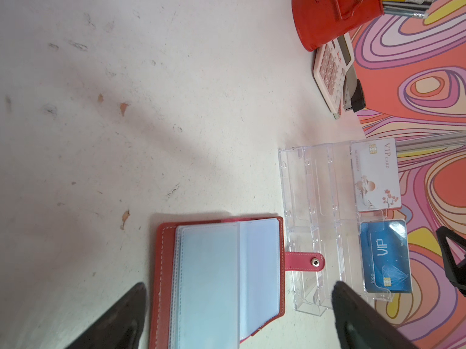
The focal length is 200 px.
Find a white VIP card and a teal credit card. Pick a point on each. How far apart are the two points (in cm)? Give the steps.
White VIP card: at (377, 186), depth ~ 28.0 cm
Teal credit card: at (383, 235), depth ~ 27.8 cm
Difference in the image plane ~ 6.4 cm
Depth difference = 28.0 - 27.8 = 0.2 cm
Total distance = sqrt(difference in the image plane**2 + depth difference**2) = sqrt(6.4**2 + 0.2**2) = 6.4 cm
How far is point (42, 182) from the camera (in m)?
0.098
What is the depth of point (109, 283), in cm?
11.6
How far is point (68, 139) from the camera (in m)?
0.106
